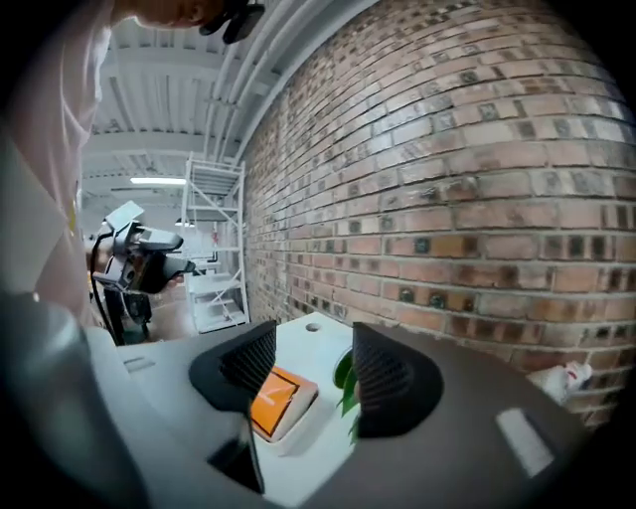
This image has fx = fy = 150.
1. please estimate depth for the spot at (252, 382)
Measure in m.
approximately 0.061 metres
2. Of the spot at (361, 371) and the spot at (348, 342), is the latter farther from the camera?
yes
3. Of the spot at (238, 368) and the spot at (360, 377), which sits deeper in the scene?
the spot at (360, 377)
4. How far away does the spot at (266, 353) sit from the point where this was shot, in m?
approximately 0.075 metres
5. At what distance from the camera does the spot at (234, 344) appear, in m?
approximately 0.054 metres
